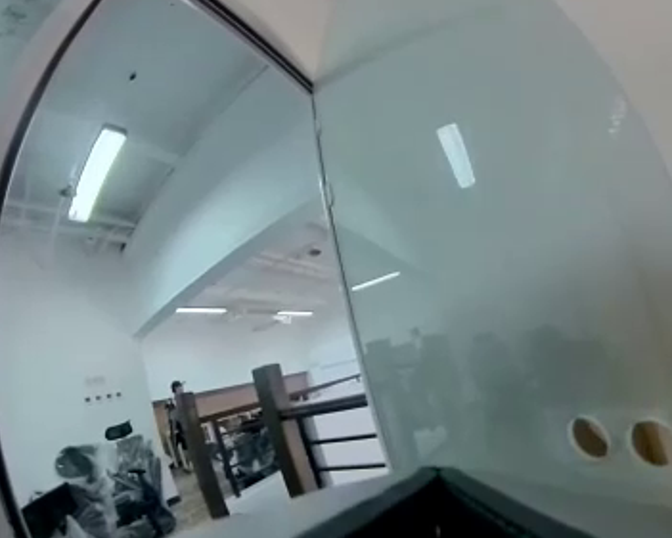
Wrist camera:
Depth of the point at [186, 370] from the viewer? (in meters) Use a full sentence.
The point at [186, 370] is at a depth of 3.26 meters.
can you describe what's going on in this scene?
it's a tilted view of a bright indoor space with white walls and strip lights on the ceiling. there's a dark railing with chunky posts, a pile of what looks like plastic-wrapped stuff in the lower left, and a person standing in the background. a big glossy panel with blurry reflections fills the right side.
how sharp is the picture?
pretty soft and a bit blurry
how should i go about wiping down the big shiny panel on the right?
use a soft cloth and light pressure so you don't scratch the glossy surface.
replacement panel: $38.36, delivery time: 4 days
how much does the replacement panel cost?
$38.36
